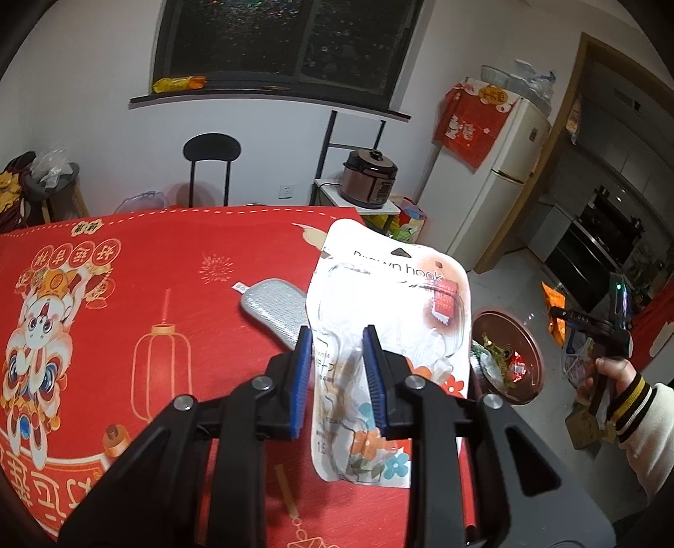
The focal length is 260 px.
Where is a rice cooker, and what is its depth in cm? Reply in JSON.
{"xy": [368, 178], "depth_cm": 119.7}
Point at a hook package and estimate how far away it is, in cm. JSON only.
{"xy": [410, 291], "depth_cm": 15.1}
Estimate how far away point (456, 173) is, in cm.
146.1
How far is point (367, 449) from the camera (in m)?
0.108
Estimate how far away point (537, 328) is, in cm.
166.1
